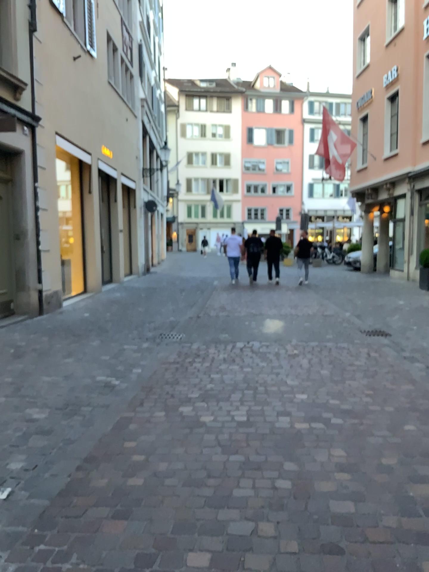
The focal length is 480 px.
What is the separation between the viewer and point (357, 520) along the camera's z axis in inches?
86.8

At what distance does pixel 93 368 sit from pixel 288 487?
2963 mm

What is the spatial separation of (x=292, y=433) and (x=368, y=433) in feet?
1.67

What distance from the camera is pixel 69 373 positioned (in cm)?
480

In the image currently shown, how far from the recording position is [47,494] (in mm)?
2531

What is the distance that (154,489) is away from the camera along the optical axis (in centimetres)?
253

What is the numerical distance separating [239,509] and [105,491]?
2.39 ft

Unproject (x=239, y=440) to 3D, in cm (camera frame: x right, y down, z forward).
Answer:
(17, 104, 312)

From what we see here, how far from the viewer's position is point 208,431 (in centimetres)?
330

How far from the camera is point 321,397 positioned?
3.95 metres

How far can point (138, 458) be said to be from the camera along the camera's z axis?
292 centimetres

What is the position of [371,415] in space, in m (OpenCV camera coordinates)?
(1.16, 1.00, 3.54)

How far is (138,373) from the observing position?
4.85 metres

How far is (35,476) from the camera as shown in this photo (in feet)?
8.98

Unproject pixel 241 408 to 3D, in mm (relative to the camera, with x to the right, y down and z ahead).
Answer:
(215, 1001, 3727)
